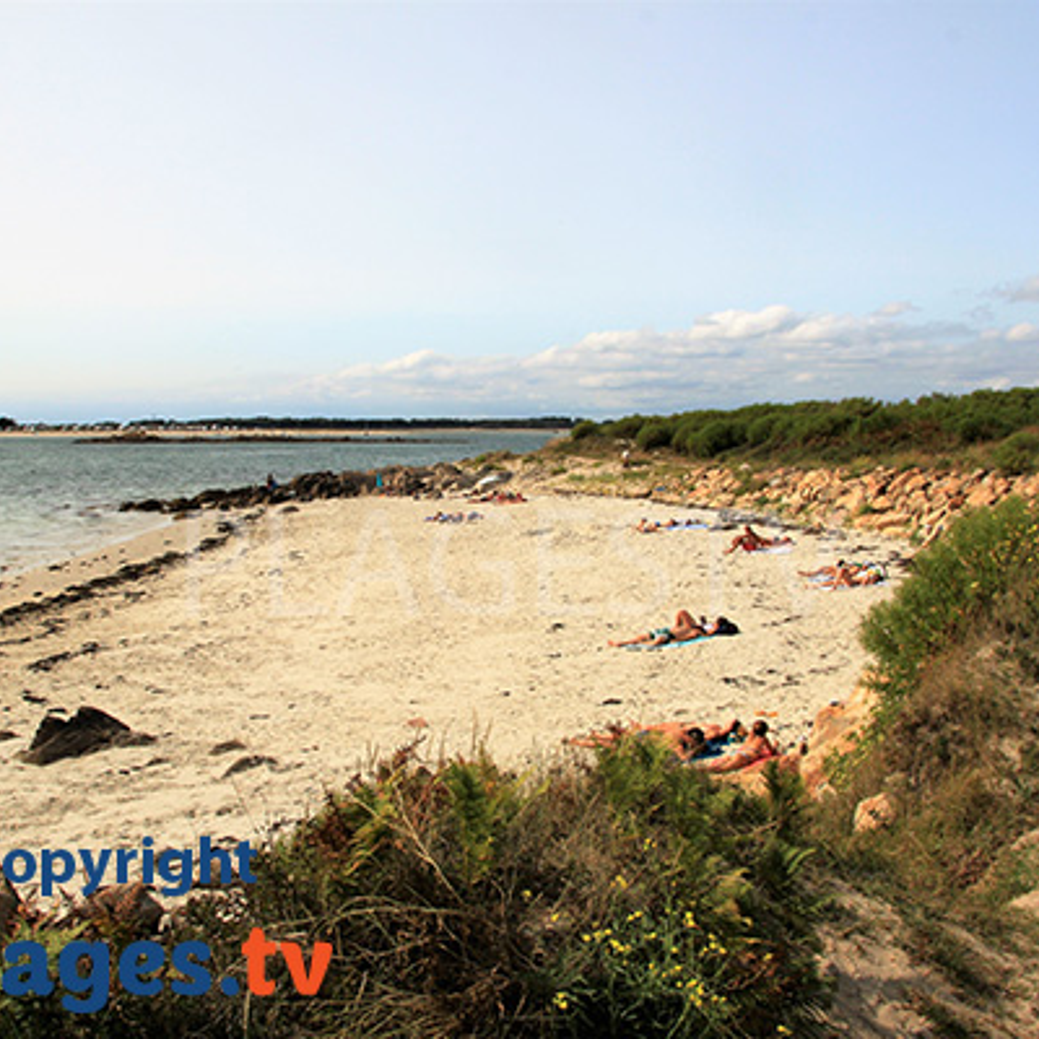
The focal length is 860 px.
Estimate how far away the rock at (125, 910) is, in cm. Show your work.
Edge pixels: (76, 907), (164, 913)
Real size ≈ 35.8 cm
Apparent size = √((164 − 76)² + (913 − 907)²) = 88 px
Distance = focal length × real size ÷ apparent size = 860 × 35.8 ÷ 88 = 349.9 cm
